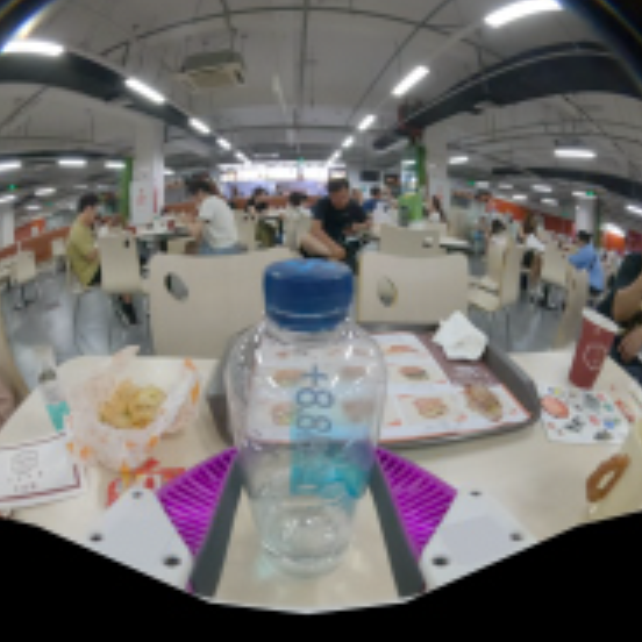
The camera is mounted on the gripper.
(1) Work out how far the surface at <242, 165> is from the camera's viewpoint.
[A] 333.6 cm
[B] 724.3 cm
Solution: [B]
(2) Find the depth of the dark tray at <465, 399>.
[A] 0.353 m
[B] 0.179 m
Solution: [A]
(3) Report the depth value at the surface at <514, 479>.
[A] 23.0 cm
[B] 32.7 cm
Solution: [A]
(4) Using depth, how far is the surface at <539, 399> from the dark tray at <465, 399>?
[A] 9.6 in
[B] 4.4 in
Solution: [B]
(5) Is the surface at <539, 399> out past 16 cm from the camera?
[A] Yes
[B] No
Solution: [A]
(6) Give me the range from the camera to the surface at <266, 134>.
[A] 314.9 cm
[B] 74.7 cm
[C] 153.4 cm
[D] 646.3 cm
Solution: [D]
